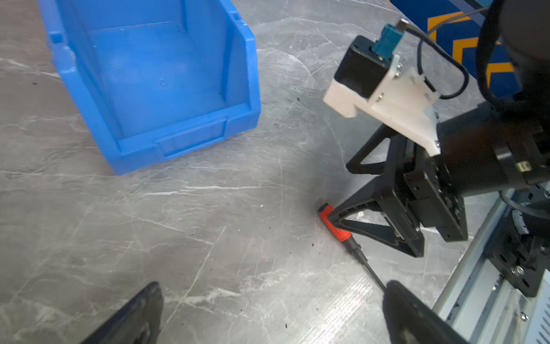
Which is farther out, the surface at (69, 109) or the surface at (494, 200)? Use a full sentence.

Of the surface at (69, 109) and the surface at (494, 200), the camera is farther from the surface at (494, 200).

Tell me: the surface at (524, 148) or the surface at (315, 336), which is nearer the camera? Use a full sentence.

Of the surface at (315, 336) and the surface at (524, 148), the one nearer the lens is the surface at (524, 148).

What's the distance to the surface at (291, 259) from the camera position? Give it in centimeters. A rough figure will do. Use a full sentence.

The distance from the camera to the surface at (291, 259) is 25 centimetres.

Along the viewing direction, how far away is the surface at (542, 307)? Give it in centimeters. A rough figure will do. Tell me briefly.

The depth of the surface at (542, 307) is 29 centimetres.

Estimate how far from the lens the surface at (451, 309) is. Give it in centimeters. A rough figure will do. Use a full sentence.

The z-distance from the camera to the surface at (451, 309) is 27 centimetres.

Please give distance of the surface at (315, 336) from the surface at (524, 148). Give it in centimeters. A rough figure will do. Use a full sentence.

The segment joining the surface at (315, 336) and the surface at (524, 148) has a length of 22 centimetres.

